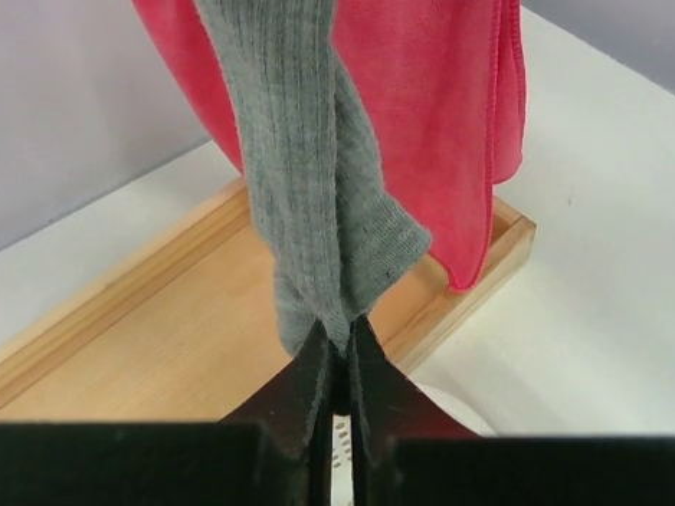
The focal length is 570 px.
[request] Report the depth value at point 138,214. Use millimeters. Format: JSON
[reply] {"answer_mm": 596}
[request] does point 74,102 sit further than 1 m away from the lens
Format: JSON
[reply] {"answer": false}
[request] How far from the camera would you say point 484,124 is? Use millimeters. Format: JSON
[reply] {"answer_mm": 338}
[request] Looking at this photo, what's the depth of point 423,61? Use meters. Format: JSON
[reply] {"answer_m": 0.332}
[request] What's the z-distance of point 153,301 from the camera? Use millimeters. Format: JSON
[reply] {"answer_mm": 522}
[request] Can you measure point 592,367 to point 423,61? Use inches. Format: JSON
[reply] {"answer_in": 10.9}
